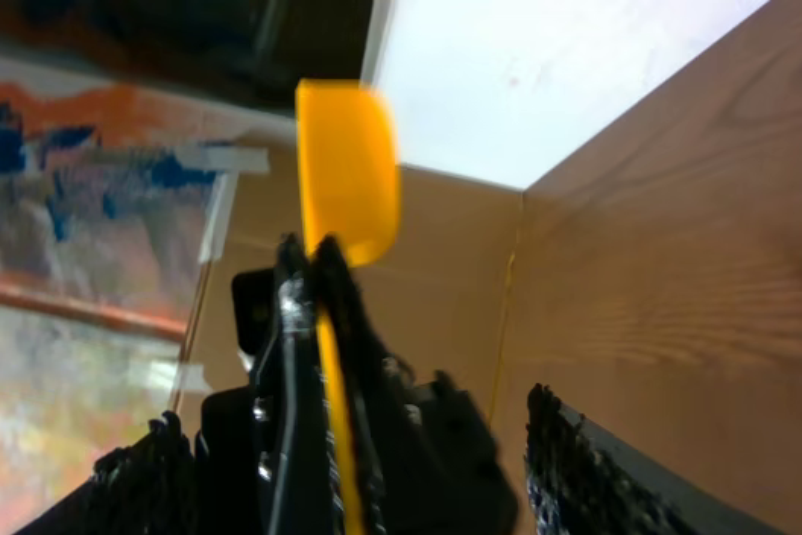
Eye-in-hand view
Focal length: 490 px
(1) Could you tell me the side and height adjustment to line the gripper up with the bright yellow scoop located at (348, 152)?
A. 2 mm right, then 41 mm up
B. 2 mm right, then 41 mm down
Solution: A
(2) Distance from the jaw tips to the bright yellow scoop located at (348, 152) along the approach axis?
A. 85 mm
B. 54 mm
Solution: A
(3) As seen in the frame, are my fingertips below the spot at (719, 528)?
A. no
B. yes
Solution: A
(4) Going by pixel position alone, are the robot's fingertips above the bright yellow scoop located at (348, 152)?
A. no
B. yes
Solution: A
